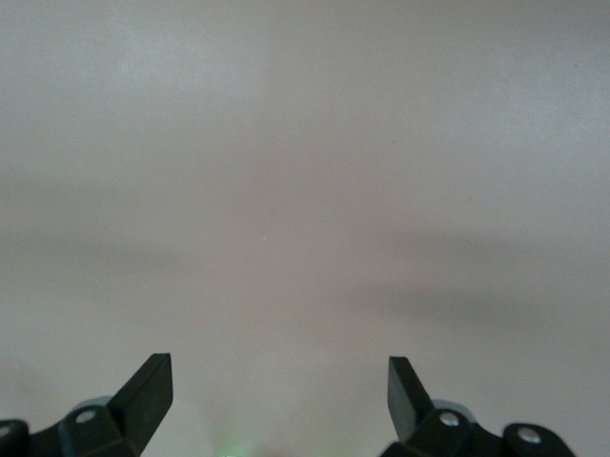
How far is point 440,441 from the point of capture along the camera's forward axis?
9.6 cm

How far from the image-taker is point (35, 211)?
53.2 cm

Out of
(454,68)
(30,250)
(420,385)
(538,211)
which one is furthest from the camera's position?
(30,250)

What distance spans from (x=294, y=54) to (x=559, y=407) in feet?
2.162

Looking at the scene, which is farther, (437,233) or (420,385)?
(437,233)

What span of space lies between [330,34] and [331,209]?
0.223 meters

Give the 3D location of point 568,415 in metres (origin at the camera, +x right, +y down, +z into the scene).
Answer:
(0.414, 0.294, 0.579)

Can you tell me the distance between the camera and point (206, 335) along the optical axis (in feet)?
1.875

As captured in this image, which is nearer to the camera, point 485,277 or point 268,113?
point 268,113

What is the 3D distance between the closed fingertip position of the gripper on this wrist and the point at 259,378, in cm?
46.4

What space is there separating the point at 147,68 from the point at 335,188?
29.4cm

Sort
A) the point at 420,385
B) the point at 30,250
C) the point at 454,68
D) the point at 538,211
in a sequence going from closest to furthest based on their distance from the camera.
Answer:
the point at 420,385, the point at 454,68, the point at 538,211, the point at 30,250

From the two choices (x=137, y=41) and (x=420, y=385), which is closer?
(x=420, y=385)

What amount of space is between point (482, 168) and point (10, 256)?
0.696 m

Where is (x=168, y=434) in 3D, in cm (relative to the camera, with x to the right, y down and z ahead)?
(-23.8, 35.0, 62.4)

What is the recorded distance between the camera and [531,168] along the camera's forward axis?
488 millimetres

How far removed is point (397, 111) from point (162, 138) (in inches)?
12.43

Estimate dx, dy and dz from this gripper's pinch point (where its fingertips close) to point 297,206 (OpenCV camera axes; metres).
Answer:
(-0.002, -0.093, 0.350)

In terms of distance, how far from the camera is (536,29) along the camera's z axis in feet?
1.463

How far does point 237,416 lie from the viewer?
60.8 centimetres

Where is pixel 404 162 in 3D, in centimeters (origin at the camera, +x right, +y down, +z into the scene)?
(13.0, -9.1, 49.3)

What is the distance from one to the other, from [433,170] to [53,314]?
611mm

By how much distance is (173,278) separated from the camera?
0.549m

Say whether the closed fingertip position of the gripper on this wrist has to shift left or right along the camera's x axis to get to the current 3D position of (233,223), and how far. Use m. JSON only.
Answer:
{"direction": "left", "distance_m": 0.093}

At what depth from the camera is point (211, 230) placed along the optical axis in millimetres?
528

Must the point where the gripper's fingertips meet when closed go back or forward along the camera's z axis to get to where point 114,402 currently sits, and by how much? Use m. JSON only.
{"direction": "back", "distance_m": 0.049}

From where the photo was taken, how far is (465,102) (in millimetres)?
470
